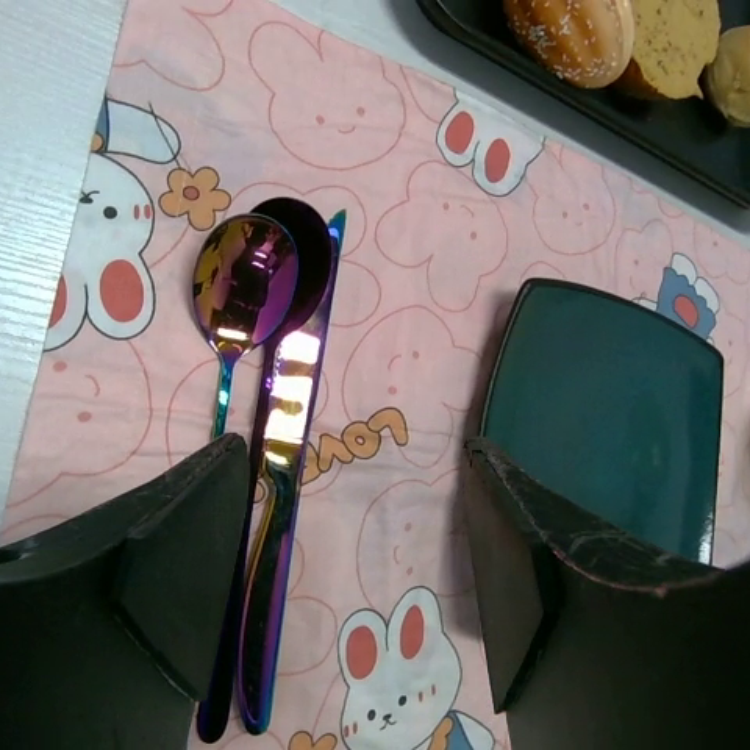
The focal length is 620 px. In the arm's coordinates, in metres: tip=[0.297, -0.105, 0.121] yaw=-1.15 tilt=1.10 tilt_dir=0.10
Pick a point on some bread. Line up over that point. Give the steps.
Bread: at (580, 39)
Where the gripper would land: (219, 451)
Gap right in the picture ≈ 0.152 m
Gap up in the picture ≈ 0.198 m
Picture right, in the arm's axes = (cos(yaw), sin(yaw)) = (cos(-1.15), sin(-1.15)) = (0.408, -0.913)
Picture up, in the arm's axes = (-sin(yaw), cos(yaw)) = (0.913, 0.408)
Move = gap right × picture right + gap up × picture up = 0.152 × (0.408, -0.913) + 0.198 × (0.913, 0.408) = (0.243, -0.058) m
Target = tip + move = (0.297, -0.105) + (0.243, -0.058) = (0.540, -0.163) m
Length of the move = √(0.243² + (-0.058)²) = 0.250 m
Lined up to begin with (within 0.02 m)? 0.250 ≥ 0.02, so no
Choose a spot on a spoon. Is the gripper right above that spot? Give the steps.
Spoon: at (302, 222)
Where the gripper would land: (219, 451)
Gap right in the picture ≈ 0.023 m
Gap up in the picture ≈ 0.090 m
Picture right, in the arm's axes = (cos(yaw), sin(yaw)) = (cos(-1.15), sin(-1.15)) = (0.408, -0.913)
Picture up, in the arm's axes = (-sin(yaw), cos(yaw)) = (0.913, 0.408)
Move = gap right × picture right + gap up × picture up = 0.023 × (0.408, -0.913) + 0.090 × (0.913, 0.408) = (0.092, 0.016) m
Target = tip + move = (0.297, -0.105) + (0.092, 0.016) = (0.389, -0.089) m
Length of the move = √(0.092² + 0.016²) = 0.093 m
Lined up (within 0.02 m)? 0.093 ≥ 0.02, so no
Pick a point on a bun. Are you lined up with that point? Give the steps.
Bun: at (677, 32)
Where the gripper would land: (219, 451)
Gap right in the picture ≈ 0.256 m
Gap up in the picture ≈ 0.251 m
Picture right, in the arm's axes = (cos(yaw), sin(yaw)) = (cos(-1.15), sin(-1.15)) = (0.408, -0.913)
Picture up, in the arm's axes = (-sin(yaw), cos(yaw)) = (0.913, 0.408)
Move = gap right × picture right + gap up × picture up = 0.256 × (0.408, -0.913) + 0.251 × (0.913, 0.408) = (0.334, -0.131) m
Target = tip + move = (0.297, -0.105) + (0.334, -0.131) = (0.631, -0.236) m
Length of the move = √(0.334² + (-0.131)²) = 0.359 m
Lined up (within 0.02 m)? 0.359 ≥ 0.02, so no
